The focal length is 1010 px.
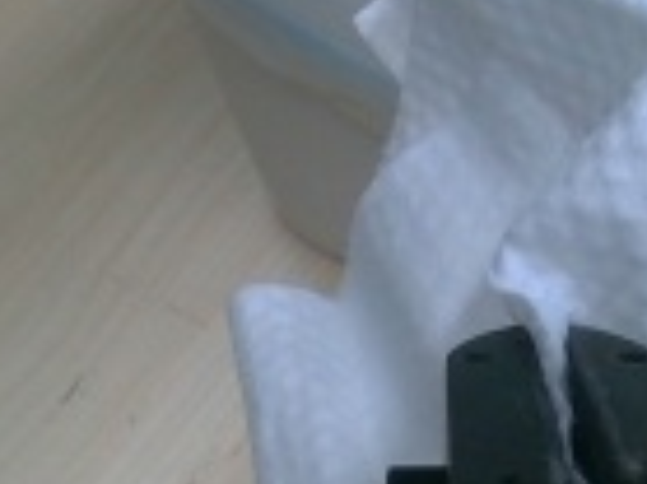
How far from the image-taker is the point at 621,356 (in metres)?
0.105

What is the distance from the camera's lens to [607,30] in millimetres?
122

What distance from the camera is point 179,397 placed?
1.166 feet

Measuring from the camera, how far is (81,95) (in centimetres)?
43.9

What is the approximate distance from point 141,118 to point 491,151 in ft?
0.958

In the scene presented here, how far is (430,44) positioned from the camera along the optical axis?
155 mm

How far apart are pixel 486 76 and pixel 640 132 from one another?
1.46 inches

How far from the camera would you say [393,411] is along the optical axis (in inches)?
6.00

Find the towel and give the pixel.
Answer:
(551, 137)

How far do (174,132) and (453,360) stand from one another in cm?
32.5

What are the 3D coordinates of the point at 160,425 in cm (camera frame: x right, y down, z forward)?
(-5.4, 6.3, 35.1)

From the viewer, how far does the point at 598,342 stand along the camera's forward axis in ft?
0.361

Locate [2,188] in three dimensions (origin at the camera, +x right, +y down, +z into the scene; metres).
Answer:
(-0.123, -0.020, 0.420)

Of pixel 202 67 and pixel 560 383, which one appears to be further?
pixel 202 67

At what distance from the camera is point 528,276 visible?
0.123 m

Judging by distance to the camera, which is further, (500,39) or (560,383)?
(500,39)

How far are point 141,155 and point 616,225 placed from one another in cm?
31.8
